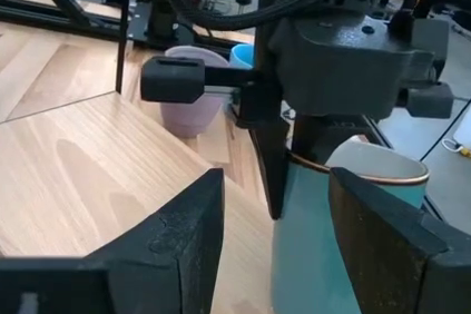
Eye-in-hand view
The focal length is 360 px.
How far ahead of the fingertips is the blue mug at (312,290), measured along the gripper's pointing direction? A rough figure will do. Around 0.09m.
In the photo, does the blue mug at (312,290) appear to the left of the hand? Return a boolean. False
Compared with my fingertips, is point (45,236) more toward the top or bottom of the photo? Bottom.
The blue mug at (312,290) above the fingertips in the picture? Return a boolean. False.
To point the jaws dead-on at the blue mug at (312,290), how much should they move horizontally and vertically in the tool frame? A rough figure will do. Right: 0.03m; down: 0.13m.
